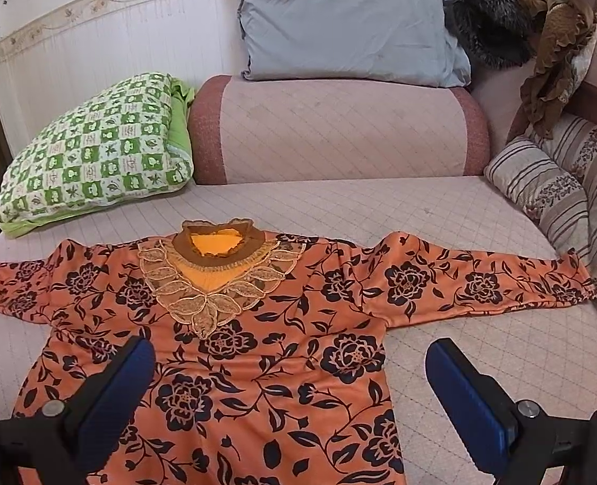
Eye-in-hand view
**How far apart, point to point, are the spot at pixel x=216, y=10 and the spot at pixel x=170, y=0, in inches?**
About 6.2 in

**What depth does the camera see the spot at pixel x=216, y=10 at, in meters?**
About 0.762 m

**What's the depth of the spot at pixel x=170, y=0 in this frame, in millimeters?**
About 727 mm

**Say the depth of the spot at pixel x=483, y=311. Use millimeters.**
About 399 mm

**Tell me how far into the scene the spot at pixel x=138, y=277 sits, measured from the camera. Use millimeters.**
About 472 mm

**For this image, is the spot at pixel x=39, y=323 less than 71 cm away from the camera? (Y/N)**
Y

